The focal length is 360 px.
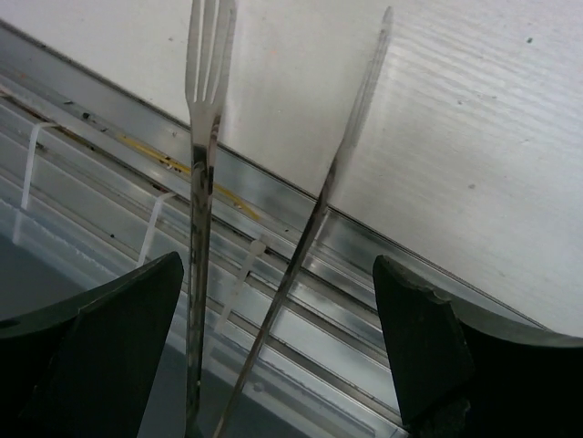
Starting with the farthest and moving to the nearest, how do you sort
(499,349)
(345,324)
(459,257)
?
(345,324), (459,257), (499,349)

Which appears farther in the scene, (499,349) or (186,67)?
(186,67)

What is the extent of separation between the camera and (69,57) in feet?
0.69

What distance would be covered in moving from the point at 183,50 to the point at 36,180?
146mm

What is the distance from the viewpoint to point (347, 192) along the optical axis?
18.2cm

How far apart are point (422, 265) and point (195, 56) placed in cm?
16.1

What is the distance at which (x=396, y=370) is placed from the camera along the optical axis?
120 mm

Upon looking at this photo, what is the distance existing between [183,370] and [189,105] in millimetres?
174

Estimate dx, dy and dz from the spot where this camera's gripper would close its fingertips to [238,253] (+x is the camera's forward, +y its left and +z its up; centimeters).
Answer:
(6.4, 2.6, 0.0)

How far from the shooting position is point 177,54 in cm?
19.1

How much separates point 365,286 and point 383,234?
0.03 metres

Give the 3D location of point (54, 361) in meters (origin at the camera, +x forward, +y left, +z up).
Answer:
(0.071, 0.048, -0.028)

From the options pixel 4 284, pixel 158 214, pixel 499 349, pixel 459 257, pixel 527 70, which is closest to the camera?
pixel 499 349

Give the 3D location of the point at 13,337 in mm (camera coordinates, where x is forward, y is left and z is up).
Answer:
(66, 52, -21)

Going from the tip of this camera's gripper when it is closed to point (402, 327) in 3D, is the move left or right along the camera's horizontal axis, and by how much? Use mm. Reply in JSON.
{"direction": "right", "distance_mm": 42}

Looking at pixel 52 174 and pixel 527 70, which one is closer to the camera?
pixel 527 70

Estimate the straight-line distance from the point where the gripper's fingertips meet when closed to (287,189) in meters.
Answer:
0.06

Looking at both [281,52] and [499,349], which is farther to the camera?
[281,52]

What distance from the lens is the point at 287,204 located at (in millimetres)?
195

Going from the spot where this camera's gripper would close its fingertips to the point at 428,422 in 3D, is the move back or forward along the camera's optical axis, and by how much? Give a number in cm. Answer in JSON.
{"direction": "back", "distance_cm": 5.7}

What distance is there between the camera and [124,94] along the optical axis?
210 millimetres

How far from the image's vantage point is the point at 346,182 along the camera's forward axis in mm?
181

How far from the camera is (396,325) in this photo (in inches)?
4.76

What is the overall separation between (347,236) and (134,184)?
0.447ft

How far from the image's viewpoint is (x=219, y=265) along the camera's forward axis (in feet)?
0.72

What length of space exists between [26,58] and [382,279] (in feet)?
0.84

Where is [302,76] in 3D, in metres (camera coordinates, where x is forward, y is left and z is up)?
(0.175, -0.005, 0.073)
